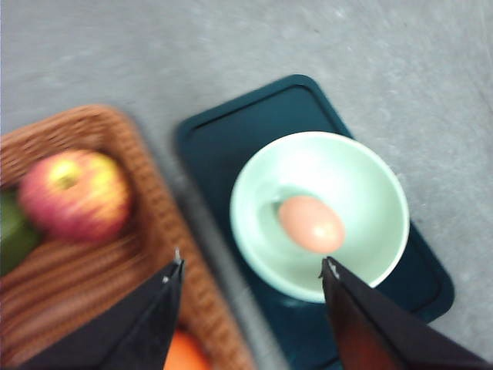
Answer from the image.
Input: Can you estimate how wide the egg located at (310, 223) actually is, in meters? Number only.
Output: 0.062
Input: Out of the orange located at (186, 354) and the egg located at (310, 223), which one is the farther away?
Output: egg
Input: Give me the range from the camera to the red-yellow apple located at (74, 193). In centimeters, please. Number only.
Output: 24.9
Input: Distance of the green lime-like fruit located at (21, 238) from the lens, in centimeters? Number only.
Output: 27.0
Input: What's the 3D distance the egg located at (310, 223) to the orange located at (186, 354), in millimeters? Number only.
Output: 139
